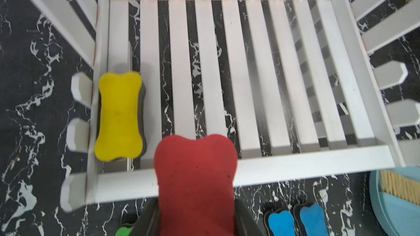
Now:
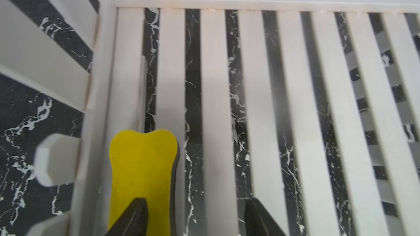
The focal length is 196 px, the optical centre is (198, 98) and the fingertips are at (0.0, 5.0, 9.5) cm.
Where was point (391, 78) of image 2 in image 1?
[296, 45]
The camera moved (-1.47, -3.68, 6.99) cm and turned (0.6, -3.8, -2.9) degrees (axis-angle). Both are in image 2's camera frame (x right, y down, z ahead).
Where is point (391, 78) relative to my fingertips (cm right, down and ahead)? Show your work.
In image 1: (296, 45)
Lens distortion: small
Without the rotation = (296, 45) rotated by (-0.6, 3.8, 2.9) degrees = (315, 51)
Parallax in x = 315 − 391 = -76 px
Pixels from centre = 315 − 198 = 117 px
Depth = (focal length × move right − pixels from centre × move ahead) / parallax = (196 × (-1.47) − 117 × 6.99) / (-76) = (-288.12 − 817.83) / (-76) = -1105.95 / (-76) = 14.6 cm
Right of the camera ≈ 14.5 cm
Down from the camera ≈ -1.4 cm
From the fingertips = (right, down, depth) − fingertips = (14.5, -1.4, 14.6) − (0.0, 5.0, 9.5) = (14.5, -6.4, 5.1) cm
Between the fingers? no
